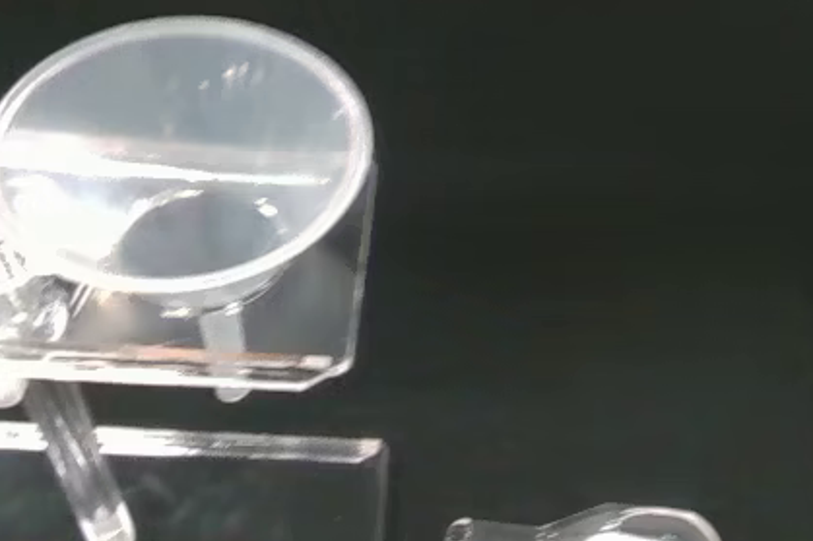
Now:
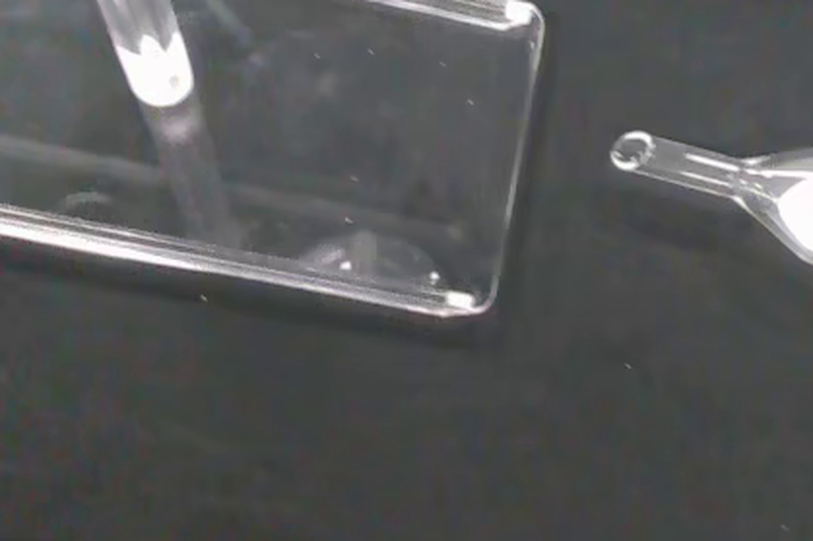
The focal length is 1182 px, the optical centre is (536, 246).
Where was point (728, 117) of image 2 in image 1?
[530, 497]
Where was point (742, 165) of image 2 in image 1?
[538, 531]
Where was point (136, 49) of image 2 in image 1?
[92, 519]
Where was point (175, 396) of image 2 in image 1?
out of view
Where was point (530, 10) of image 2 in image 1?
[378, 444]
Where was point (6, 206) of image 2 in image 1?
out of view
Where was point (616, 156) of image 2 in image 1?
[448, 539]
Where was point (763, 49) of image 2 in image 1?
[550, 444]
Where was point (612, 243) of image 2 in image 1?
out of view
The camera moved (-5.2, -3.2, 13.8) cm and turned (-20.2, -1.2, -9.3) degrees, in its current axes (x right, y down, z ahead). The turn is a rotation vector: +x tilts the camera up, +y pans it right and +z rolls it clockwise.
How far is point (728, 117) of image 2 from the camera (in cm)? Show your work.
Match in image 1: (530, 497)
Lens distortion: small
Without the rotation = (530, 497) rotated by (20.2, 1.2, 9.3) degrees = (549, 75)
Shift in x = 549 - 728 = -179 px
Pixels from centre = 549 - 536 = 13 px
Depth = (focal length * move right - pixels from centre * move ahead) / shift = (1182 * (-5.2) - 13 * 13.8) / (-179) = (-6146.4 - 179.4) / (-179) = -6325.8 / (-179) = 35.3 cm
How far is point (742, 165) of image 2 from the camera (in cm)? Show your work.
Match in image 1: (538, 531)
Lens distortion: small
Without the rotation = (538, 531) rotated by (20.2, 1.2, 9.3) degrees = (551, 109)
Shift in x = 551 - 742 = -191 px
Pixels from centre = 551 - 536 = 15 px
Depth = (focal length * move right - pixels from centre * move ahead) / shift = (1182 * (-5.2) - 15 * 13.8) / (-191) = (-6146.4 - 207) / (-191) = -6353.4 / (-191) = 33.3 cm
